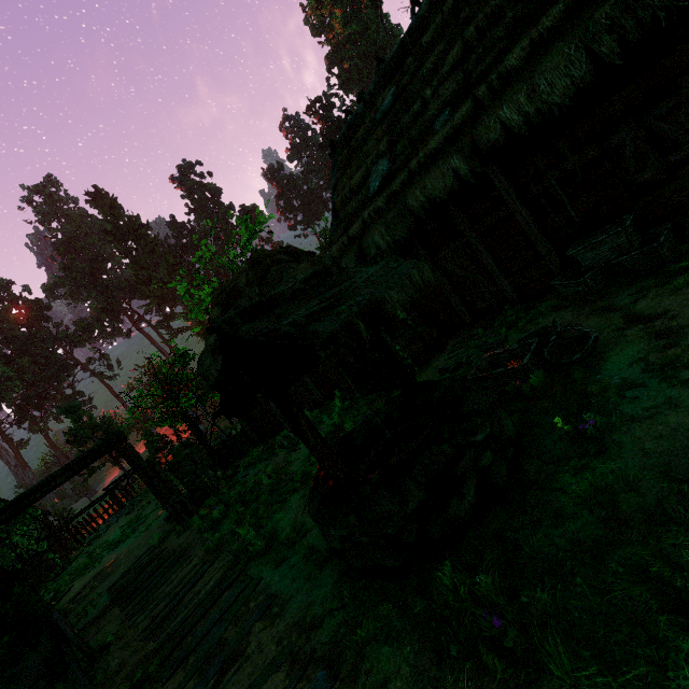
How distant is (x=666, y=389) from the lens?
321cm

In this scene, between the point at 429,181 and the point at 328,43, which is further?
the point at 328,43

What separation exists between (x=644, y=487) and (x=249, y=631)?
4.43 metres

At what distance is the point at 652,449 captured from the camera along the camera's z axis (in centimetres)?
276

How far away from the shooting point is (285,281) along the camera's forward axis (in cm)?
1171

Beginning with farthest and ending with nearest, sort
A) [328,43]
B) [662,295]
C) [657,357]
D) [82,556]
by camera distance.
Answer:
1. [328,43]
2. [82,556]
3. [662,295]
4. [657,357]

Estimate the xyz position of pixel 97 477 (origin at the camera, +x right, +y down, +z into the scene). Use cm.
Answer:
(-4144, 2230, 5778)

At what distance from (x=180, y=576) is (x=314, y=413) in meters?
5.49

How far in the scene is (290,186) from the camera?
55750 mm

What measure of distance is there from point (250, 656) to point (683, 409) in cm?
490

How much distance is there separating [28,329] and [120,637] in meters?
59.9

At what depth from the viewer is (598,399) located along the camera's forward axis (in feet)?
11.8

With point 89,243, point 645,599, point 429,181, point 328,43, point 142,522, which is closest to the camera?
point 645,599

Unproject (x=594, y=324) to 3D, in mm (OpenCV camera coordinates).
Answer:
(3721, -296, 5121)

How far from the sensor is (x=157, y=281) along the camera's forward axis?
49688 mm

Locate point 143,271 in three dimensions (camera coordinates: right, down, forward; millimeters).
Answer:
(-29104, -10534, 49938)

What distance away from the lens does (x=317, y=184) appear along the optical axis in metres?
57.9

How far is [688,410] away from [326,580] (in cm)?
393

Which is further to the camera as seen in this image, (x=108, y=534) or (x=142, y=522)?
(x=108, y=534)

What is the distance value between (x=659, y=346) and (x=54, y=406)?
61.3 meters

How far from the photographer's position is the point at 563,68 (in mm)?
5359

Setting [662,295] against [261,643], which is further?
[662,295]

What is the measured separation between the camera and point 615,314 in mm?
4988
